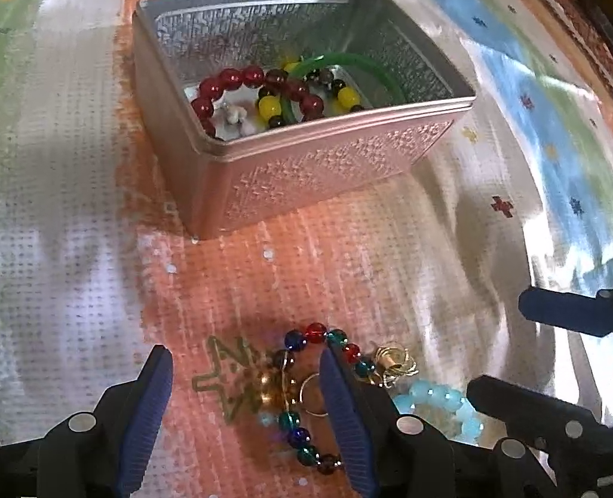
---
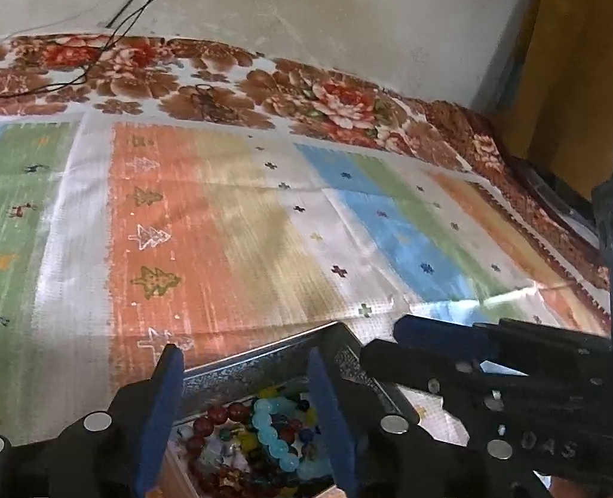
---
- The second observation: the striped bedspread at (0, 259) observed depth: 24 cm
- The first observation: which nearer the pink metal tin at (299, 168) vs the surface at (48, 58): The pink metal tin at (299, 168)
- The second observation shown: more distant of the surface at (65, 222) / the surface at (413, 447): The surface at (65, 222)
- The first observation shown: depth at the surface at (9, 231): 13 cm
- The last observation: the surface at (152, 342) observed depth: 25 cm
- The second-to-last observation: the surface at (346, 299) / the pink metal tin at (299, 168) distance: 7 cm
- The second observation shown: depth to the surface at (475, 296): 46 cm
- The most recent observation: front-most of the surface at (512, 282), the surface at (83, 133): The surface at (83, 133)
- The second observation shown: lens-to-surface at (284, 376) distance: 25 cm
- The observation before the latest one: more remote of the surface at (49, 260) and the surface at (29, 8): The surface at (29, 8)
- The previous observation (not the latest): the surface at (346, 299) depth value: 17 cm
